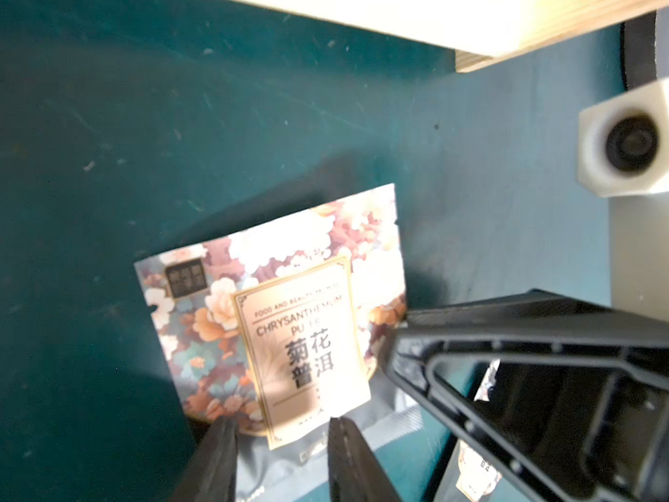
**Question:** What is the distance between the beige floral tea bag seen at (277, 324) and the surface at (69, 115), measured point to point?
**Answer:** 7.1 centimetres

**Question:** Camera distance of the surface at (125, 449)?
**Answer:** 7.2 centimetres

**Question:** From this vantage point, how far off is the surface at (69, 115)?
**Answer:** 5.9 centimetres

**Question:** Say the depth of the beige floral tea bag seen at (277, 324).
**Answer:** 9.8 centimetres

**Question:** Depth estimate for the surface at (108, 338), please.
**Answer:** 6.7 centimetres

